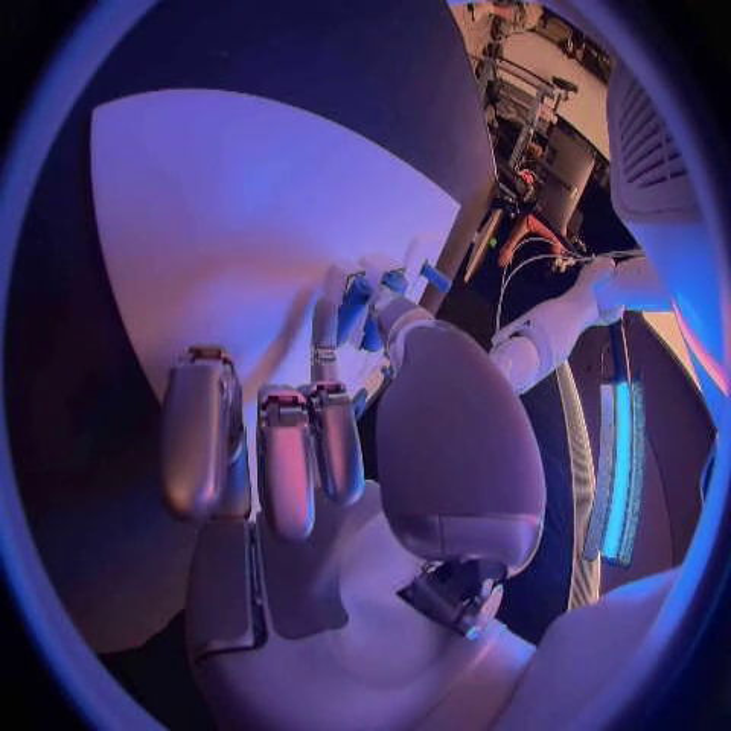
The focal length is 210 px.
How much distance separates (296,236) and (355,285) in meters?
0.05

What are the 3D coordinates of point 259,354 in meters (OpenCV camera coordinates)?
(-0.059, -0.005, 0.113)

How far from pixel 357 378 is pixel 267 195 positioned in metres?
0.24

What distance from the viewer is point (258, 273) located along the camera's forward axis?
0.276ft

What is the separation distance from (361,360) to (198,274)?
218 millimetres

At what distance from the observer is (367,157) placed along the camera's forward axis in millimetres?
92

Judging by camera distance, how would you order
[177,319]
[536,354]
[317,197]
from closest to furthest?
[177,319], [317,197], [536,354]

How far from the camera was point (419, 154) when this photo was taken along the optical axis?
0.400 feet

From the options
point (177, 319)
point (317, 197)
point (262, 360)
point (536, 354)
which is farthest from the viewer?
point (536, 354)

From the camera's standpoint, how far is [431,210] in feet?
0.63

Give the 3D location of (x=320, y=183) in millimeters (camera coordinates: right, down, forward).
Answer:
(-18, -68, 82)

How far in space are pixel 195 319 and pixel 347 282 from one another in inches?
3.43

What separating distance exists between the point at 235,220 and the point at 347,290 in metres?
0.08

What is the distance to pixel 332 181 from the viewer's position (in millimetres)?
86

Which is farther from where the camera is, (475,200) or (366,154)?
(475,200)

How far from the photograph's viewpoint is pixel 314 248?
10.4 centimetres

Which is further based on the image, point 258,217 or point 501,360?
point 501,360

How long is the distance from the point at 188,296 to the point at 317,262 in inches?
2.77

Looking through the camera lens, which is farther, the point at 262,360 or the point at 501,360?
the point at 501,360

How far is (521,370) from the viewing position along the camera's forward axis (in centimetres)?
28.5

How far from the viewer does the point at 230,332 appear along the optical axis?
88 mm

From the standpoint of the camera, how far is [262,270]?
8.5 centimetres

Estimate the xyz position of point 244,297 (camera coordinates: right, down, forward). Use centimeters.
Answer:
(-5.4, -2.5, 8.5)
